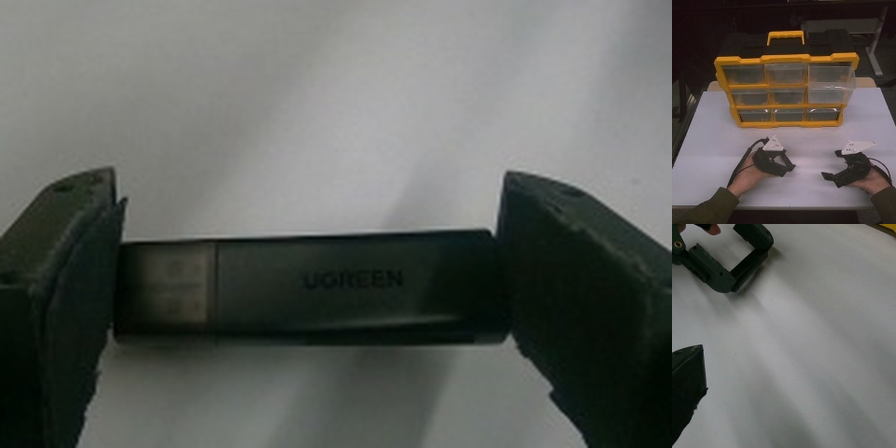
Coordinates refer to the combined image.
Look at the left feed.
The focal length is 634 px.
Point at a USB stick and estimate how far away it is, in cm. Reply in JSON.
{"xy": [313, 289], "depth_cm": 8.5}
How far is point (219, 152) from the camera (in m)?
0.136
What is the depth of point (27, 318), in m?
0.065
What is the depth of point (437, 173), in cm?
13.8
